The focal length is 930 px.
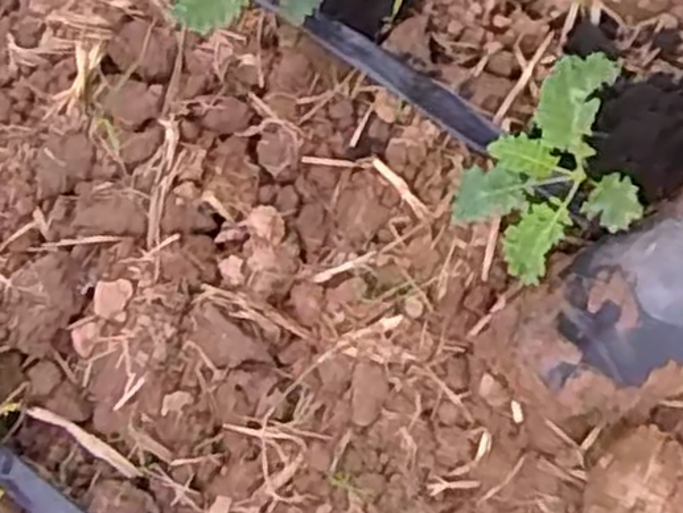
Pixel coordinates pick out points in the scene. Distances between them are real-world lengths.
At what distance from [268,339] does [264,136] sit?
0.472 feet

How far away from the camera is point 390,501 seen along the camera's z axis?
62.2 centimetres

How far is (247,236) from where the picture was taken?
2.144 ft

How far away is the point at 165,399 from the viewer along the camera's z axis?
62.6cm

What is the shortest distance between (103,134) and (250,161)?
107mm

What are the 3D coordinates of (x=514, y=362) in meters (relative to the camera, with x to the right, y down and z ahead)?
(0.103, 0.064, 0.566)

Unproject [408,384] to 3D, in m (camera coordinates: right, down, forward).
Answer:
(0.046, 0.087, 0.641)

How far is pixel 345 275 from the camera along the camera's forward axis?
64.5cm

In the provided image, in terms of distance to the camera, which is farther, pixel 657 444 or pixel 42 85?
pixel 42 85

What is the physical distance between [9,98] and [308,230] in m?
0.244

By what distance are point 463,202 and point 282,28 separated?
184mm

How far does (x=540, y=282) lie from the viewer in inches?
23.98

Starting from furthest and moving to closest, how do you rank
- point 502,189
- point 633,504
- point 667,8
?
1. point 667,8
2. point 502,189
3. point 633,504

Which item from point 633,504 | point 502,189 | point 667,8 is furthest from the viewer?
point 667,8

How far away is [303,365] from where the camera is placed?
2.113ft

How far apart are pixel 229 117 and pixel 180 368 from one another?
183mm

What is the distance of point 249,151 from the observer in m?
0.663

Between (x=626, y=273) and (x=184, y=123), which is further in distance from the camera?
(x=184, y=123)

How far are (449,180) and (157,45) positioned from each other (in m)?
0.232

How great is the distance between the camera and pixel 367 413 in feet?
2.107

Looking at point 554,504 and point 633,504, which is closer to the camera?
point 633,504

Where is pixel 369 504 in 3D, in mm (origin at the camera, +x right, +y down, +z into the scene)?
(18, 164, 621)

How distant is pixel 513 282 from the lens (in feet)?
2.089
